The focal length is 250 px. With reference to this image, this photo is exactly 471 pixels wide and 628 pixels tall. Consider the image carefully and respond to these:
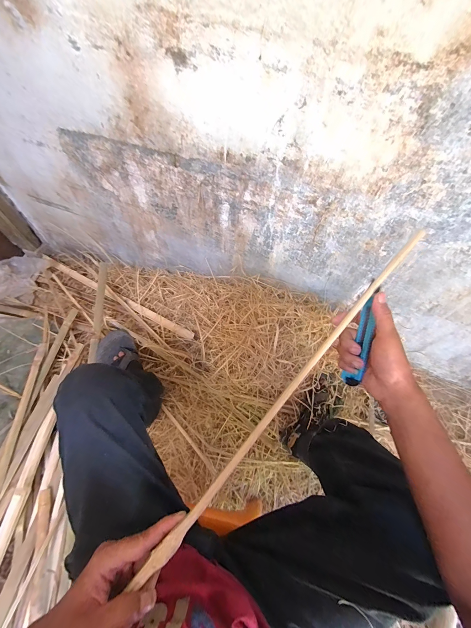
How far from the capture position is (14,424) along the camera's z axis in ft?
2.31

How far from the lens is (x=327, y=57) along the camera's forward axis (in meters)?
0.35

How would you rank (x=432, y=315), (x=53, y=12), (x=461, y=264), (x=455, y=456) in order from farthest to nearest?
(x=432, y=315), (x=461, y=264), (x=53, y=12), (x=455, y=456)

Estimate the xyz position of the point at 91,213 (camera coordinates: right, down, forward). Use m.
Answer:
(-0.463, -0.324, 0.814)

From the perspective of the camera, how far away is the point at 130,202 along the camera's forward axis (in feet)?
2.38

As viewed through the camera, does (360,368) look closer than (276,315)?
Yes

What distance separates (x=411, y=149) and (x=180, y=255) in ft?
2.12

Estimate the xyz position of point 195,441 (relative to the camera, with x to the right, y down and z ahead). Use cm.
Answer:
(-11.3, 36.6, 72.4)

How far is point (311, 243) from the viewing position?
63.0 centimetres

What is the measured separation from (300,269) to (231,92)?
0.43 m

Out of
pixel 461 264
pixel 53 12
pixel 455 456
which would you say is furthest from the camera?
pixel 461 264

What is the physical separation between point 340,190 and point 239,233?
0.27m

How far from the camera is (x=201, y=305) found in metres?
0.87

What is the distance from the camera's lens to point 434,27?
0.30 meters

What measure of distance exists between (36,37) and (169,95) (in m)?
0.26

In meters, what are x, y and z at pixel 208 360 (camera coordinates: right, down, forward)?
(-0.087, 0.149, 0.812)

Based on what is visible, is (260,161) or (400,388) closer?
(400,388)

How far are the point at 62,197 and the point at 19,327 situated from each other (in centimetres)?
44.8

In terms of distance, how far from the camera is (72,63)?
463 mm

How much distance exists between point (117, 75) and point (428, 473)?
0.77m

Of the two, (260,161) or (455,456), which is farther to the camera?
(260,161)

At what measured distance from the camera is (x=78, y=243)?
1009 mm

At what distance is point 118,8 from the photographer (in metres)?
0.38
